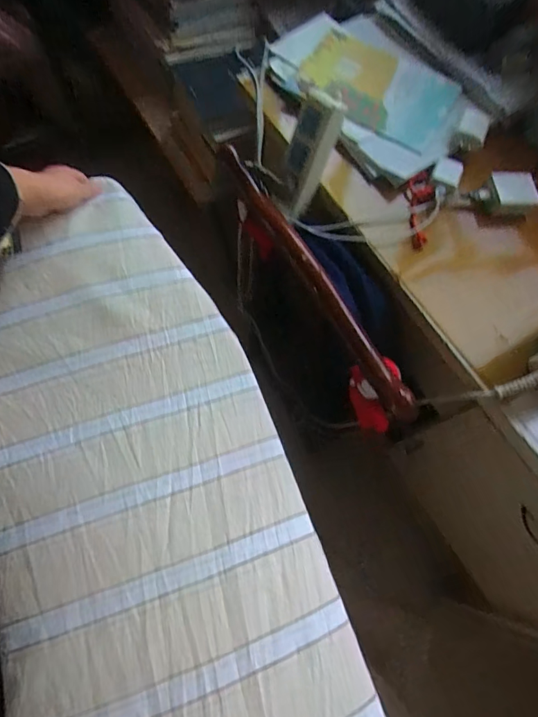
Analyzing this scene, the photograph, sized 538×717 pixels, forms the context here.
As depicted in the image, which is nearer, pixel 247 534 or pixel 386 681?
pixel 247 534

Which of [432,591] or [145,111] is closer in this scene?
[145,111]

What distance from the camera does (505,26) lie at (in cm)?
54.2

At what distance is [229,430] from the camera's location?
1.482 ft

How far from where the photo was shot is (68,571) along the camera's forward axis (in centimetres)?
38.5

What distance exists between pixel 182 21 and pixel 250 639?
97.9 centimetres

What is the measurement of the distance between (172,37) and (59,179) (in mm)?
461

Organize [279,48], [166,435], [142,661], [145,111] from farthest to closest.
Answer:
[145,111]
[279,48]
[166,435]
[142,661]

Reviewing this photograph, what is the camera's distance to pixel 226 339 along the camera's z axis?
0.505 m

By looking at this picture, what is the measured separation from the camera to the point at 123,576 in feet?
1.249

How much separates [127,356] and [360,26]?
1.845 ft

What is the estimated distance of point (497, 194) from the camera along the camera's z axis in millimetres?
535

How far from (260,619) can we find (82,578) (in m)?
0.168

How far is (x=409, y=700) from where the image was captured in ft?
3.346

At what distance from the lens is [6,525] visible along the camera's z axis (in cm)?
40.9

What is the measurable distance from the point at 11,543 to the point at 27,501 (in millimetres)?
39

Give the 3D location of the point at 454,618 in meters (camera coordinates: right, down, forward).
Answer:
(0.443, 0.623, 1.015)

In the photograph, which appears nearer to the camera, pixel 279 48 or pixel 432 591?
pixel 279 48

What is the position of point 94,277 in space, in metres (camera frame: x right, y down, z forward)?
(-0.221, -0.103, 0.514)

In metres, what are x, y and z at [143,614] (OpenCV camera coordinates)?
(-0.112, 0.227, 0.369)

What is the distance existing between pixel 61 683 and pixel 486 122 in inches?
31.17

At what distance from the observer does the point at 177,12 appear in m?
0.751

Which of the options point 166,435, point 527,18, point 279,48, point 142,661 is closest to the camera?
point 142,661
